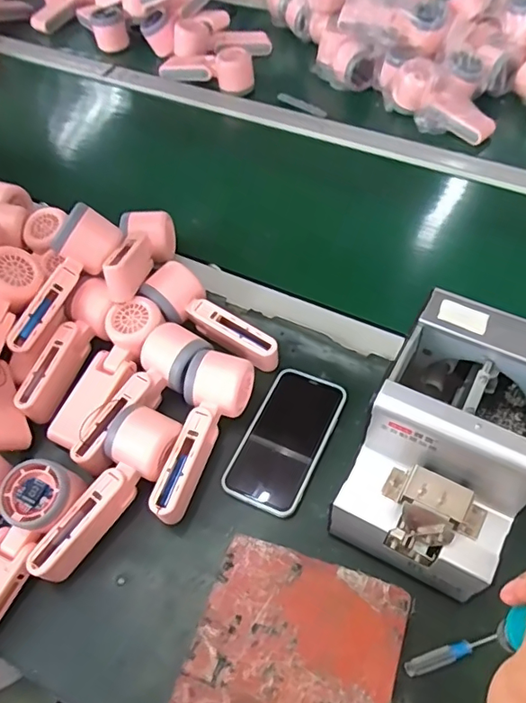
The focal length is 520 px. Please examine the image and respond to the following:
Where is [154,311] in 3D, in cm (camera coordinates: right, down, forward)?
(-11.1, -3.9, 53.9)

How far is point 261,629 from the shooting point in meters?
0.369

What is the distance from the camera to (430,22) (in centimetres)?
80.4

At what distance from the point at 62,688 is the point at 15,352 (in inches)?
12.00

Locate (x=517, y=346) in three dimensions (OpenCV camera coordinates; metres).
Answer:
(0.186, -0.003, 0.375)

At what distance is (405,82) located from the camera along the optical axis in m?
0.798

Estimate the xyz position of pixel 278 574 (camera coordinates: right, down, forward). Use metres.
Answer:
(0.012, 0.175, 0.392)

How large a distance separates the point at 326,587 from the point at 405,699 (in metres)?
0.099

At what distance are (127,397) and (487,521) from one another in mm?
329

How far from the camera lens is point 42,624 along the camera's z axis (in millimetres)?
417

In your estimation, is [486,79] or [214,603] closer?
[214,603]

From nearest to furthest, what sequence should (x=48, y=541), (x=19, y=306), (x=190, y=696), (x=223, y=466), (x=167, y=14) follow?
(x=190, y=696) < (x=48, y=541) < (x=223, y=466) < (x=19, y=306) < (x=167, y=14)

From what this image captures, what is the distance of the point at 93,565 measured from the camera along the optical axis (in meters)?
0.446

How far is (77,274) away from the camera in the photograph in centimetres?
55.1

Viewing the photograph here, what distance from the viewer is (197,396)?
1.626ft

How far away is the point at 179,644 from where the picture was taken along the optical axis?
1.332 feet

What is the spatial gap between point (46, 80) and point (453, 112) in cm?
82.9

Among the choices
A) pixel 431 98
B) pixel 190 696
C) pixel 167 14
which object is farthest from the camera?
pixel 167 14

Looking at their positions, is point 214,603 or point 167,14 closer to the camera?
point 214,603

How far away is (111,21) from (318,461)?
0.853 metres

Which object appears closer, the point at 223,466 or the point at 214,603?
the point at 214,603

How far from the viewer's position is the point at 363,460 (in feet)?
1.327

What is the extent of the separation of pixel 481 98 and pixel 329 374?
0.593 m
